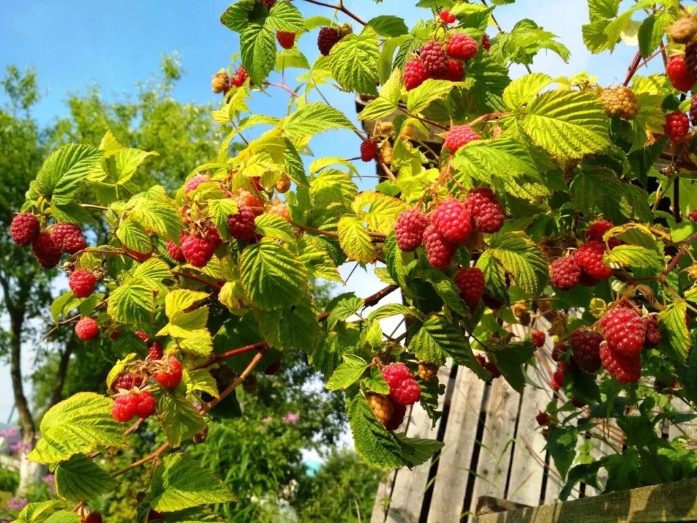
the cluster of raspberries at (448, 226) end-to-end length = 0.050 meters
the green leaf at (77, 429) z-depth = 0.523 meters
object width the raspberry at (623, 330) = 0.019 meters
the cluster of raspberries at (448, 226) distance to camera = 0.459 meters
